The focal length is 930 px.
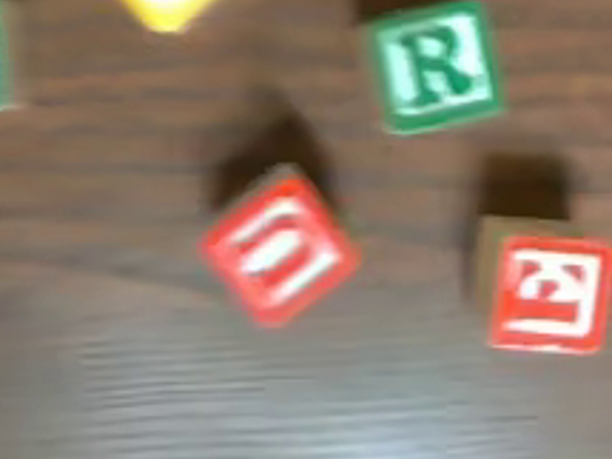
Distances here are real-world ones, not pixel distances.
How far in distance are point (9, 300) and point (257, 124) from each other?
9.0 centimetres

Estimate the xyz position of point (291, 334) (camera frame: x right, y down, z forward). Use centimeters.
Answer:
(-0.5, 3.1, 27.9)

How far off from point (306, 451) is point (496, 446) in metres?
0.058

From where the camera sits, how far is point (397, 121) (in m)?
0.238

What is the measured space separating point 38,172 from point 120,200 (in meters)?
0.025

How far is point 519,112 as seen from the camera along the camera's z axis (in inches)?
10.63

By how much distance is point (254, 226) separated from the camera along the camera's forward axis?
0.791ft

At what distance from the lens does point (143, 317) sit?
0.276 metres

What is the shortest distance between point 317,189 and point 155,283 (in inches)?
2.18

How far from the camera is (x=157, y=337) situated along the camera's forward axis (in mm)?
277

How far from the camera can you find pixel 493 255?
0.253 metres

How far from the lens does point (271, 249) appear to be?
0.242 m

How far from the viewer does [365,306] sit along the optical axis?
27.9cm

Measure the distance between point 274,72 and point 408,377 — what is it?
0.100 meters

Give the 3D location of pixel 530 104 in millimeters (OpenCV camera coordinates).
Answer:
(65, -37, 270)

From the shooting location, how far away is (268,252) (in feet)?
0.795

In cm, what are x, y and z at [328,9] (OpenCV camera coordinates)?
(0.6, -6.3, 26.1)

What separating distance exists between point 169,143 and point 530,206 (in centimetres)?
10.8
